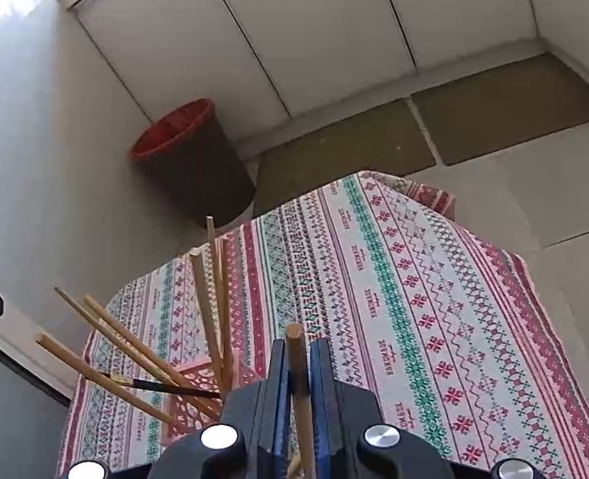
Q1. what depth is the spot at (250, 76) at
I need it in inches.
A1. 46.3 inches.

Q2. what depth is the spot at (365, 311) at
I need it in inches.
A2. 17.8 inches.

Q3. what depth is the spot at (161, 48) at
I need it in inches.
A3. 43.7 inches.

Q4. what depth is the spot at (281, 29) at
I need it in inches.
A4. 42.5 inches.

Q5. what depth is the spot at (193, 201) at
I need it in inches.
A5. 45.5 inches.

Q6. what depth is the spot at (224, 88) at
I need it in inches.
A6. 47.5 inches.

